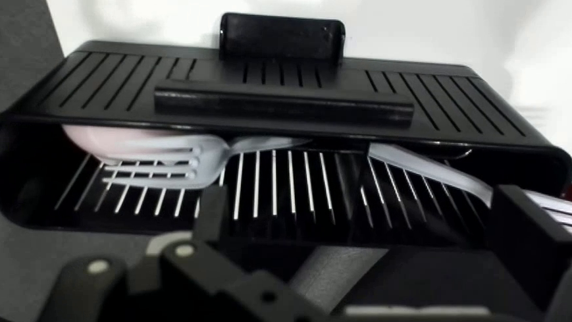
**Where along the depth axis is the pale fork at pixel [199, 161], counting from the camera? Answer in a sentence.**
Looking through the camera, the pale fork at pixel [199, 161] is about 20.3 centimetres away.

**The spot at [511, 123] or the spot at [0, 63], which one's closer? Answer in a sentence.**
In the comparison between the spot at [0, 63] and the spot at [511, 123], the closer to the camera is the spot at [511, 123].

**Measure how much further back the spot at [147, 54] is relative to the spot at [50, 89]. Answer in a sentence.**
Relative to the spot at [50, 89], the spot at [147, 54] is further back by 5.0 centimetres.

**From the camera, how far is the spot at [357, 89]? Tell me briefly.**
The scene depth at the spot at [357, 89] is 25.9 centimetres.

